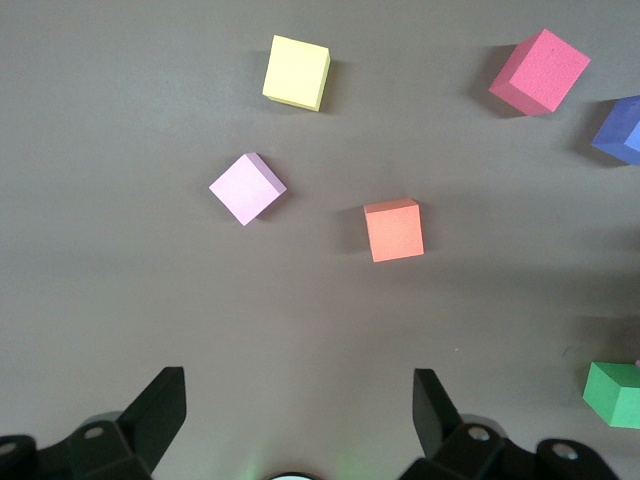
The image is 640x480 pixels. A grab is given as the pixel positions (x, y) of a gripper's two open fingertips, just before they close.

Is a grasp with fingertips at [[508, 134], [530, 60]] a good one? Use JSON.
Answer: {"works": false, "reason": "finger_hits_object"}

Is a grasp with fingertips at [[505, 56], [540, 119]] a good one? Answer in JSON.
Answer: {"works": true}

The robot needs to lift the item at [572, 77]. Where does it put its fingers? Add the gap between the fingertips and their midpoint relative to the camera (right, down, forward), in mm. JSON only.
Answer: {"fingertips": [[503, 61], [546, 114]], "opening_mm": 79, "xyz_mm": [230, -178, 438]}

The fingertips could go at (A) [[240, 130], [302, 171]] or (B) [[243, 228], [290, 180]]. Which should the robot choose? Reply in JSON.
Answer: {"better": "B", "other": "slips"}

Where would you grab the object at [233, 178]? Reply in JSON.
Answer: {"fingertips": [[228, 163], [276, 207]]}

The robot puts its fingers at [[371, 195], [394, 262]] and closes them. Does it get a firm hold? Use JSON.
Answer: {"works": true}

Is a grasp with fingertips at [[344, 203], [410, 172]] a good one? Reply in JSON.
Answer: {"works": false, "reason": "misses"}

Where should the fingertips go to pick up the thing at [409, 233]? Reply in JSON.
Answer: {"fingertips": [[359, 234], [425, 222]]}

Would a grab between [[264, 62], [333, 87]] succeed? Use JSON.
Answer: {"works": true}

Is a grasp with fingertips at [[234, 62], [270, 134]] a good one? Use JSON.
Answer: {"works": false, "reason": "misses"}

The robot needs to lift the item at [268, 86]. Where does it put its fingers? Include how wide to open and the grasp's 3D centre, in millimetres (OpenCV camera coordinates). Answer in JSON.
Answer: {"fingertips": [[264, 67], [332, 85]], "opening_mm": 81, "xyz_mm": [-29, -194, 446]}

